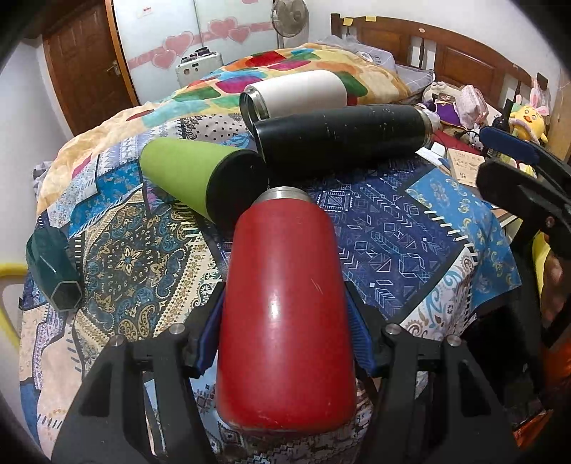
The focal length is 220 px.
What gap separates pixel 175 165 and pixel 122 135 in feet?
1.389

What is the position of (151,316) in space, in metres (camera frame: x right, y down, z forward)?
(-0.104, 0.067, 0.136)

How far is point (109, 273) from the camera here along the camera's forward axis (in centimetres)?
16.9

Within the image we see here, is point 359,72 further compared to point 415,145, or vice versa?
point 359,72

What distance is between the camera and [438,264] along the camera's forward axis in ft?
0.453

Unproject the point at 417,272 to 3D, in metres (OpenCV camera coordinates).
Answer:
(0.094, 0.030, 0.136)

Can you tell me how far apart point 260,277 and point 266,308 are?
1.4 centimetres

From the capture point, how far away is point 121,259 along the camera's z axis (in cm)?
17.9

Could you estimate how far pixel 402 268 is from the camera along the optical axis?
140 mm

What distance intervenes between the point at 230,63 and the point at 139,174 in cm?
84.2

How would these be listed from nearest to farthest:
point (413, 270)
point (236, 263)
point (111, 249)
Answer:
point (236, 263) < point (413, 270) < point (111, 249)

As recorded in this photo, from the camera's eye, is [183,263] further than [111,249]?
No

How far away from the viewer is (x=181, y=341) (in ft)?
0.216

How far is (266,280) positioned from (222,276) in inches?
3.16

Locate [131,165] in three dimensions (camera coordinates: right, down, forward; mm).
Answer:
(-334, -139, 371)

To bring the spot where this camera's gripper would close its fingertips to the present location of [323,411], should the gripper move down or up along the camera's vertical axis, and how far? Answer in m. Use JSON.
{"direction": "down", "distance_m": 0.025}

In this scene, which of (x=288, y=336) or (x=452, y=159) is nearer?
(x=288, y=336)

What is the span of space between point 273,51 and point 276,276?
1202mm

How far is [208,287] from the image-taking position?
0.149 m

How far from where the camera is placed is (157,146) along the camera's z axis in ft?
0.668

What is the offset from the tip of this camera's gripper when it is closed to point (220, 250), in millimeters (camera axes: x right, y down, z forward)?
(-53, -18, 39)

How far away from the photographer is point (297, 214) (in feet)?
0.353

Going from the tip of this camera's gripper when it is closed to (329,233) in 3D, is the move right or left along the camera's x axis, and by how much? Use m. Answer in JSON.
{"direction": "right", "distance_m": 0.023}

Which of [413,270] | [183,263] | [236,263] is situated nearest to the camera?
[236,263]

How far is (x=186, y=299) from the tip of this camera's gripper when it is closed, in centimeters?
7.8

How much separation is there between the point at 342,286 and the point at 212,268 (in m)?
0.103

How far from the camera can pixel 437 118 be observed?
48.6 cm
